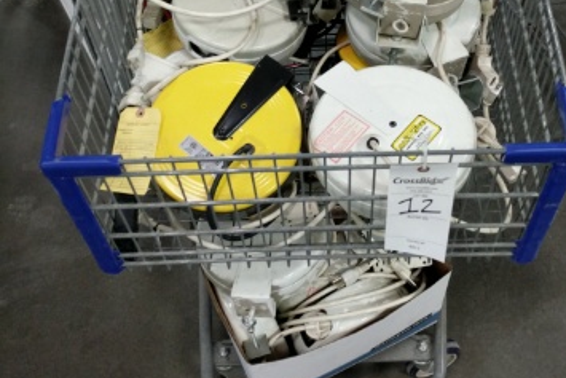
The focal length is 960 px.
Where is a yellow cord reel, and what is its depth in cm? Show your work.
Position in the image: (227, 131)
Opposite edges: (177, 200), (279, 64)
Apparent size = √((279 − 177)² + (200 − 64)²) = 170 px
True size ≈ 20.6 cm
Distance = focal length × true size ÷ apparent size = 960 × 20.6 ÷ 170 = 116.3 cm
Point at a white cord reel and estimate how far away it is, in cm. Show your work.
Position in the image: (383, 129)
Opposite edges: (313, 161), (463, 101)
Apparent size = √((463 − 313)² + (161 − 101)²) = 162 px
True size ≈ 18.9 cm
Distance = focal length × true size ÷ apparent size = 960 × 18.9 ÷ 162 = 112.0 cm
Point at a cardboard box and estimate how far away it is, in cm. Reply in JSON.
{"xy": [345, 348], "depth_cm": 135.0}
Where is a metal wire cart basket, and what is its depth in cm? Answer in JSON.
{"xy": [300, 192], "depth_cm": 124.5}
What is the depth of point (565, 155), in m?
1.026
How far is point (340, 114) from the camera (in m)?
1.135
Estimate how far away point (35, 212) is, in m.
1.768
